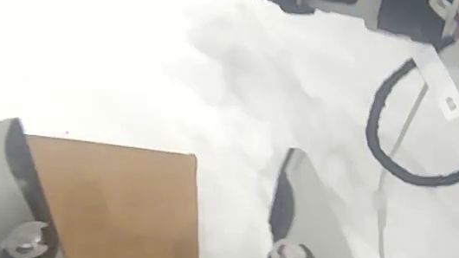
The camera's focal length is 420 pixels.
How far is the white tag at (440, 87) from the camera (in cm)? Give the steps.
Actual size ≈ 3.7 cm
Endpoints: (421, 50), (457, 118)
Size in pixels = √((457 − 421)² + (118 − 50)²) = 77 px
Distance from the camera = focal length × actual size / size in pixels = 420 × 3.7 / 77 = 20.2 cm
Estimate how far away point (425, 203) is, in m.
0.343
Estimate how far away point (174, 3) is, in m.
0.371
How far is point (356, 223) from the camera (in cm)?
30.8
